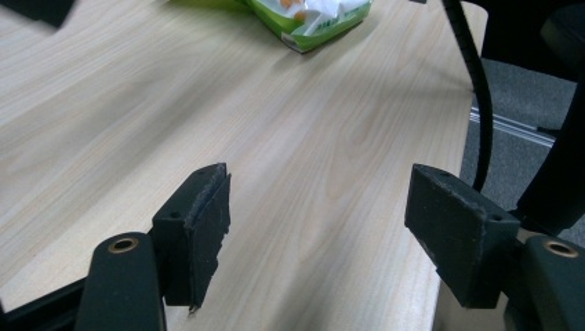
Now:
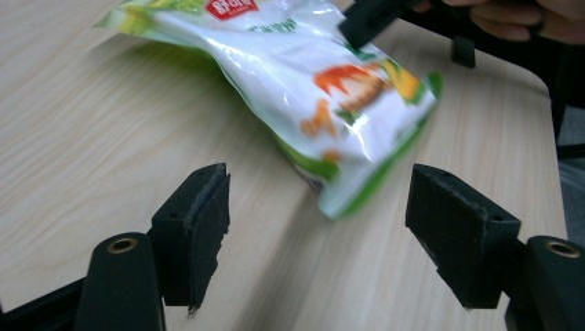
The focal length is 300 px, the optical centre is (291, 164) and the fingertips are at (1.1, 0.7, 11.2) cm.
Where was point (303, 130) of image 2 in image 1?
[282, 5]
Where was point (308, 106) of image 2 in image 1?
out of view
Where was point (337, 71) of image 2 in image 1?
out of view
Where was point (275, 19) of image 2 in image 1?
out of view
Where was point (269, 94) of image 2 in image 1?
out of view
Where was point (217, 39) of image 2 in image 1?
out of view
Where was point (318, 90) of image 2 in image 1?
out of view
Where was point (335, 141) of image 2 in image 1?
[300, 6]
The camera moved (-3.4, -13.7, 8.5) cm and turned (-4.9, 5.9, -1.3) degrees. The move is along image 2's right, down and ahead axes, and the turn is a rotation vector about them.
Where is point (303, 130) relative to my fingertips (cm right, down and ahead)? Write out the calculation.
Match in image 1: (282, 5)
Lens distortion: small
Corrected for the turn = (282, 5) rotated by (4.9, -5.9, 1.3) degrees = (254, -32)
Shift in y = -32 - 130 = -162 px
Pixels from centre = -32 - 164 = -196 px
Depth = (focal length · move down - pixels from centre · move ahead) / shift = (300 · (-13.7) - (-196) · 8.5) / (-162) = (-4110 - (-1666)) / (-162) = -2444 / (-162) = 15.1 cm
Right of the camera = (x - centre x) · depth / focal length = (303 - 291) · 15.1 / 300 = 0.6 cm
Down from the camera = (y - centre y) · depth / focal length = (130 - 164) · 15.1 / 300 = -1.7 cm
From the fingertips = (right, down, depth) - fingertips = (0.6, -1.7, 15.1) - (1.1, 0.7, 11.2) = (-0.5, -2.4, 3.9) cm
Between the fingers? no
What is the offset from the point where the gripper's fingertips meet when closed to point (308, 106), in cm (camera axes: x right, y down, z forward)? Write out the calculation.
Match in image 1: out of view, so can't triangulate
Depth ≈ 14.5 cm
Right of the camera = (x - centre x) · depth / focal length = (308 - 291) · 14.5 / 300 = 0.8 cm
Down from the camera = (y - centre y) · depth / focal length = (106 - 164) · 14.5 / 300 = -2.8 cm
From the fingertips = (right, down, depth) - fingertips = (0.8, -2.8, 14.5) - (1.1, 0.7, 11.2) = (-0.3, -3.5, 3.3) cm
Between the fingers? no
